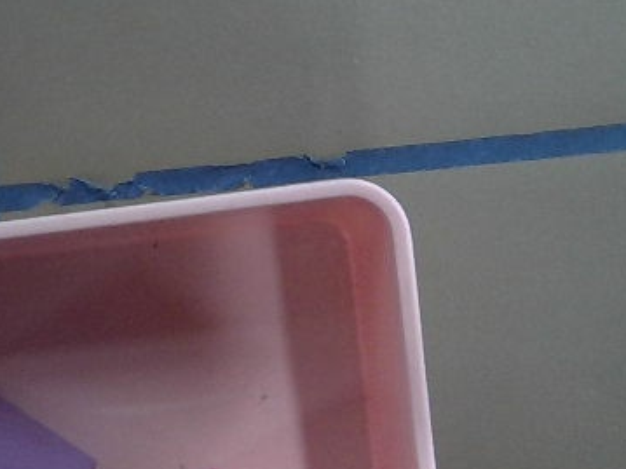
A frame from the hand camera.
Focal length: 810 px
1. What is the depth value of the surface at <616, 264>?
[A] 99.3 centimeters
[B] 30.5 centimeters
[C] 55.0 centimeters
[B]
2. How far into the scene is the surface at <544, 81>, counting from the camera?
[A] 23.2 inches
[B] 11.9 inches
[B]
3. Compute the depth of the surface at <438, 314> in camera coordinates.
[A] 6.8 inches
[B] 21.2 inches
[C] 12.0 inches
[C]
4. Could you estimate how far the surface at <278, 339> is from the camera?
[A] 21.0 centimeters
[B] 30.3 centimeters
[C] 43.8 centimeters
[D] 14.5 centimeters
[B]
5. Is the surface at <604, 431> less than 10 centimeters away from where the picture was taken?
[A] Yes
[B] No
[B]
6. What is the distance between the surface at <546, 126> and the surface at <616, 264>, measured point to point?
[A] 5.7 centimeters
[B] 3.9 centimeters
[A]
